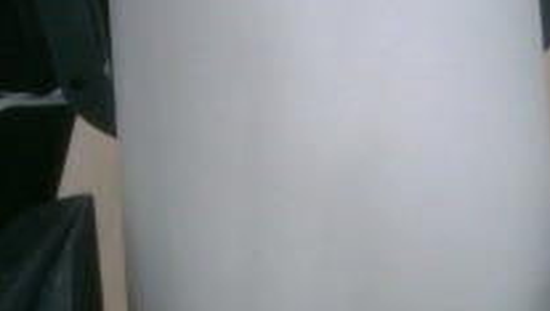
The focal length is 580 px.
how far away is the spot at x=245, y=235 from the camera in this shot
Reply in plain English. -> Maybe 2.4 inches.
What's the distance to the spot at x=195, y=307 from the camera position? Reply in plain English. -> Somewhere near 2.4 inches.
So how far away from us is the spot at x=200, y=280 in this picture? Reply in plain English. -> Roughly 2.4 inches from the viewpoint.
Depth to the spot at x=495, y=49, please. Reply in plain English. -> 2.5 inches.
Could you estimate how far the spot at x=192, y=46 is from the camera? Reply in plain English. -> About 2.4 inches.
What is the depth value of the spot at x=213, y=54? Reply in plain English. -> The camera is 2.4 inches from the spot at x=213, y=54.
